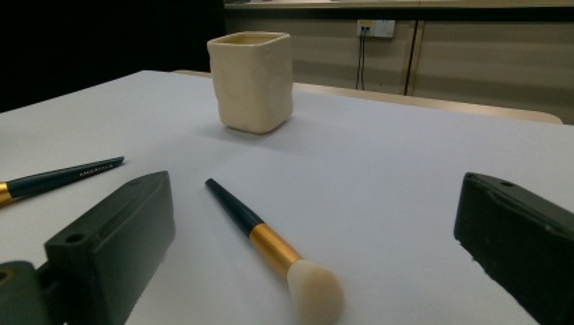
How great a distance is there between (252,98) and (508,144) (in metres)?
0.287

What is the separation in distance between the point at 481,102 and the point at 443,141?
4.138ft

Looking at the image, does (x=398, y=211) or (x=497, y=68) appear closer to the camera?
(x=398, y=211)

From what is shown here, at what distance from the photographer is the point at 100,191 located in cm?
28.4

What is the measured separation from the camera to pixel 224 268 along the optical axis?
0.199m

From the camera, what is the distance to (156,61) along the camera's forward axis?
3.786ft

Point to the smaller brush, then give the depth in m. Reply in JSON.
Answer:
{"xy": [271, 244], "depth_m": 0.193}

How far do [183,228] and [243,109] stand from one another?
0.555 ft

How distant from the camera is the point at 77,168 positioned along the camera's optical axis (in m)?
0.299

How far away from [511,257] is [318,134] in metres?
0.300

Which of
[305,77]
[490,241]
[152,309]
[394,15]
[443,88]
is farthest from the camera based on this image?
[305,77]

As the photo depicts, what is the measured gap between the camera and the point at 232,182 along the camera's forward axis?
11.25 inches

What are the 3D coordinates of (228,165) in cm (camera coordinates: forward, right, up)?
(31.2, -6.2, -0.4)

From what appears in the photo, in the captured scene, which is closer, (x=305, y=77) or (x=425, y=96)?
(x=425, y=96)

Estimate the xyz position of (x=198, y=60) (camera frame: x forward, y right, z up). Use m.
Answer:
(1.346, -0.404, 0.467)

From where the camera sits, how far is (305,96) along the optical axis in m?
0.481

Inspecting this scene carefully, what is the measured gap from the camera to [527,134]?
33.3 centimetres

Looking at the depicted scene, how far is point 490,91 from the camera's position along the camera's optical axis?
4.262 feet
